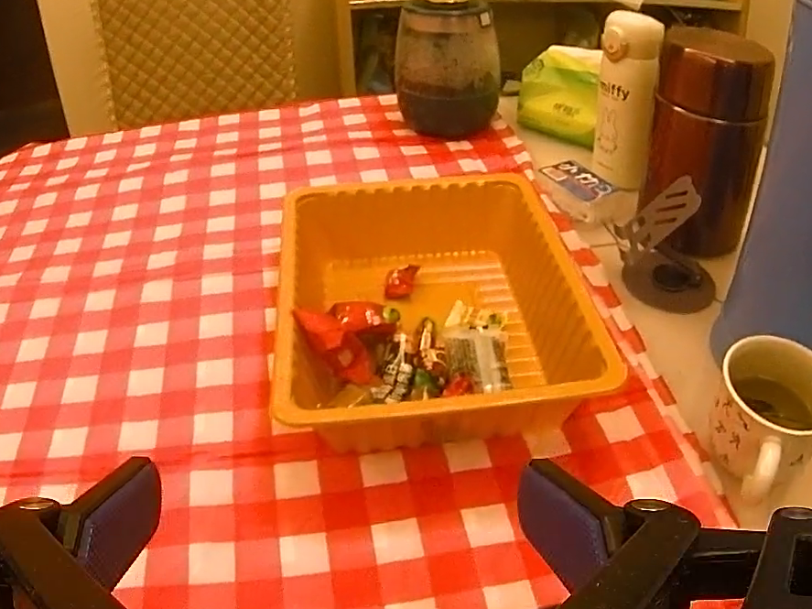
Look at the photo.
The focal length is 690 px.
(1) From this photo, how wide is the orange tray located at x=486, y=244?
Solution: 21.3 cm
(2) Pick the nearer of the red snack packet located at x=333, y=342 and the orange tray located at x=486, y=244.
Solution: The red snack packet
